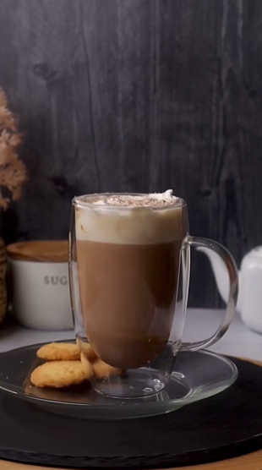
The camera sees the cookie @ (x=60, y=374) at a depth of 26.3 inches.
The mug handle appears at a camera distance of 26.9 inches.
Seen from the camera, the jar lid lies at a depth of 35.4 inches.
The z-distance from the camera to the double-walled glass mug @ (x=135, y=287) is 26.4 inches.
Relative to the camera, the ceramic sugar jar sits at a depth of 34.5 inches.
